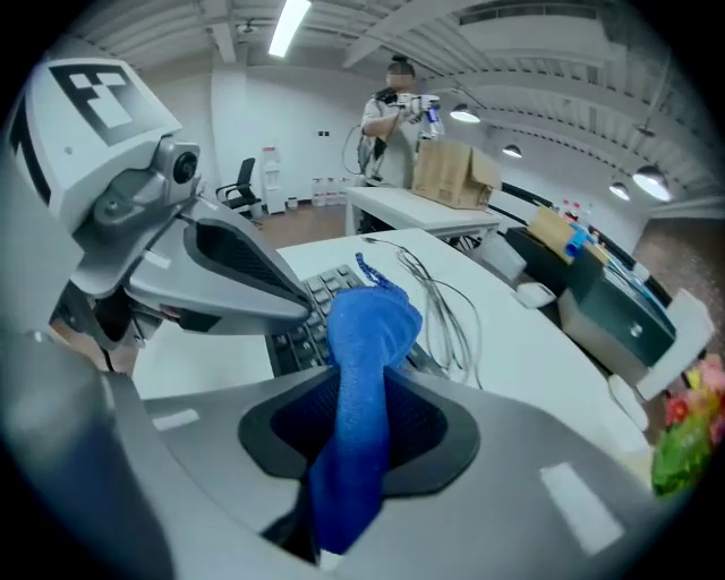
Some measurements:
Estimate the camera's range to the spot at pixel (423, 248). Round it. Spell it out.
Thirty-six centimetres

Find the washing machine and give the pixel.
Not in the image

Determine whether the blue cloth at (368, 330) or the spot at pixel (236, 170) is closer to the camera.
The blue cloth at (368, 330)

